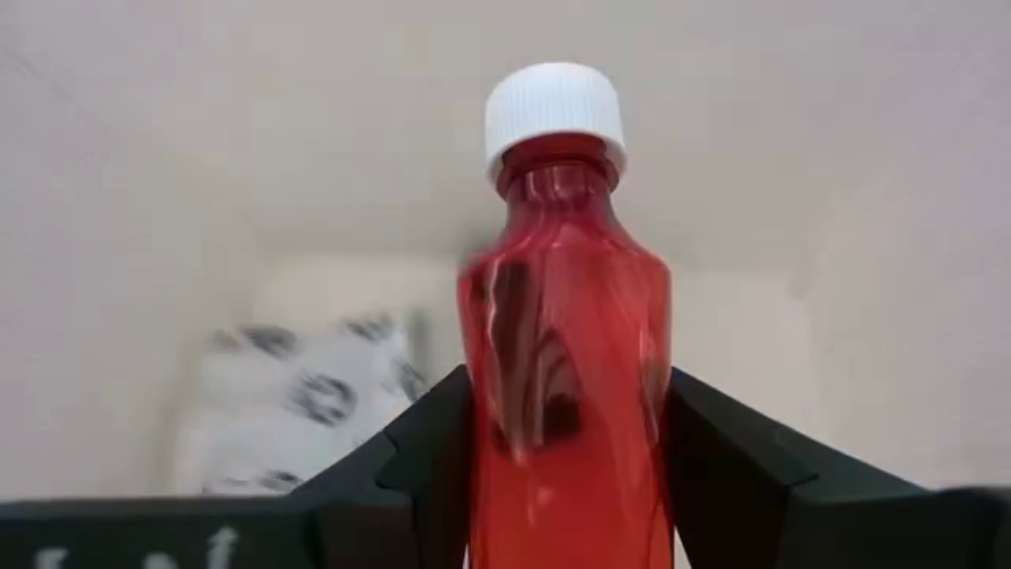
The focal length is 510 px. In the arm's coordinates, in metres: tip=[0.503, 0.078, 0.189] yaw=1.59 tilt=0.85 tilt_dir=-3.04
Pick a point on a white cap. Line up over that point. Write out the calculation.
White cap: pixel (555, 108)
Going straight down, the gripper lands at: (556, 378)
Offset right in the image ≈ 0.002 m
Offset up in the image ≈ 0.033 m
Image right, in the arm's axes = (cos(yaw), sin(yaw)) = (cos(1.59), sin(1.59)) = (-0.019, 1.000)
Image up, in the arm's axes = (-sin(yaw), cos(yaw)) = (-1.000, -0.019)
Move = offset right × image right + offset up × image up = 0.002 × (-0.019, 1.000) + 0.033 × (-1.000, -0.019) = (-0.033, 0.001) m
New position = tip + move = (0.503, 0.078) + (-0.033, 0.001) = (0.470, 0.079) m
Distance to move = √((-0.033)² + 0.001²) = 0.033 m
Lined up before moving (within 0.02 m)? 0.033 ≥ 0.02, so no
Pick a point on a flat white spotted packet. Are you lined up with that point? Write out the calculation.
Flat white spotted packet: pixel (278, 394)
Going straight down, the gripper lands at: (556, 378)
Offset right in the image ≈ -0.149 m
Offset up in the image ≈ 0.045 m (measured parallel to the ground, though from here the point appears below the landing spot)
Image right, in the arm's axes = (cos(yaw), sin(yaw)) = (cos(1.59), sin(1.59)) = (-0.019, 1.000)
Image up, in the arm's axes = (-sin(yaw), cos(yaw)) = (-1.000, -0.019)
Move = offset right × image right + offset up × image up = -0.149 × (-0.019, 1.000) + 0.045 × (-1.000, -0.019) = (-0.042, -0.150) m
New position = tip + move = (0.503, 0.078) + (-0.042, -0.150) = (0.461, -0.072) m
Distance to move = √((-0.042)² + (-0.150)²) = 0.156 m
Lined up (within 0.02 m)? 0.156 ≥ 0.02, so no
